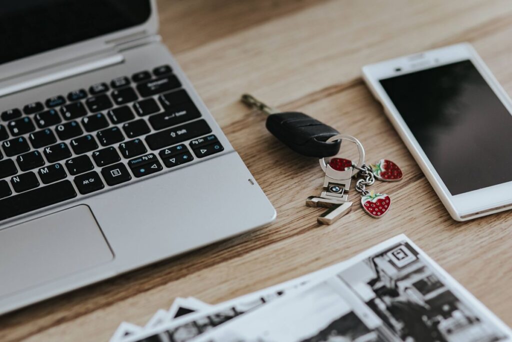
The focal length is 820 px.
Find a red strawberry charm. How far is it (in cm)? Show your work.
Location: (376, 204)
Opposite edges: (361, 202), (389, 206)
Size in the image = sqrt((389 - 361)^2 + (206 - 202)^2) = 28 px
Actual size: about 1.8 cm
Distance = focal length * actual size / size in the image = 820 * 1.8 / 28 = 52.7 cm
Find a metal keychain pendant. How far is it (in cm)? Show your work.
Location: (336, 186)
Opposite edges: (324, 223), (353, 136)
Size in the image = sqrt((353 - 324)^2 + (223 - 136)^2) = 92 px
Actual size: about 5.7 cm
Distance = focal length * actual size / size in the image = 820 * 5.7 / 92 = 50.8 cm
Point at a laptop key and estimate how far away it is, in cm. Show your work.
Location: (177, 134)
Opposite edges: (147, 143), (208, 125)
Size in the image = sqrt((208 - 147)^2 + (143 - 125)^2) = 64 px
Actual size: about 4.1 cm
Distance = focal length * actual size / size in the image = 820 * 4.1 / 64 = 52.5 cm
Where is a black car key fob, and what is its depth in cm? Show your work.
Location: (303, 133)
Opposite edges: (267, 118), (339, 148)
Size in the image = sqrt((339 - 267)^2 + (148 - 118)^2) = 78 px
Actual size: about 5.0 cm
Distance = focal length * actual size / size in the image = 820 * 5.0 / 78 = 52.6 cm
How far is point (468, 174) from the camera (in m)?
0.514
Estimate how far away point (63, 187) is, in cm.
49.5
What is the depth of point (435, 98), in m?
0.559
